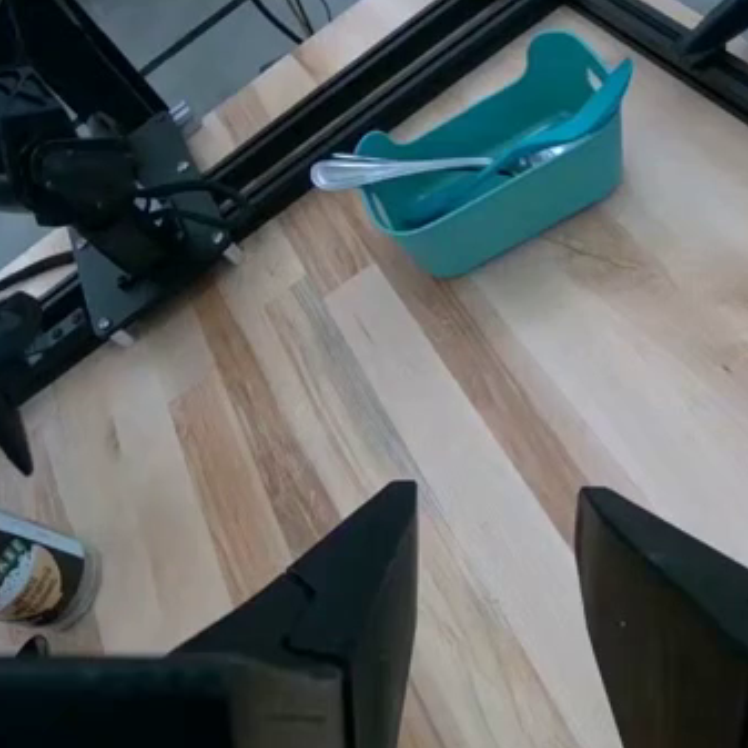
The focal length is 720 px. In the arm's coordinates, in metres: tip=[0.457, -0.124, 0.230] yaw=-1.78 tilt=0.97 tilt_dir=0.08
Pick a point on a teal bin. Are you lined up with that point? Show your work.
Teal bin: at (487, 143)
Where the gripper would land, going straight down: (680, 718)
Offset right in the picture ≈ -0.061 m
Offset up in the picture ≈ 0.342 m
Picture right, in the arm's axes = (cos(yaw), sin(yaw)) = (cos(-1.78), sin(-1.78)) = (-0.208, -0.978)
Picture up, in the arm's axes = (-sin(yaw), cos(yaw)) = (0.978, -0.208)
Move = offset right * picture right + offset up * picture up = -0.061 * (-0.208, -0.978) + 0.342 * (0.978, -0.208) = (0.347, -0.011) m
New position = tip + move = (0.457, -0.124) + (0.347, -0.011) = (0.804, -0.135) m
Distance to move = sqrt(0.347^2 + (-0.011)^2) = 0.347 m
Lined up (within 0.02 m)? 0.347 >= 0.02, so no
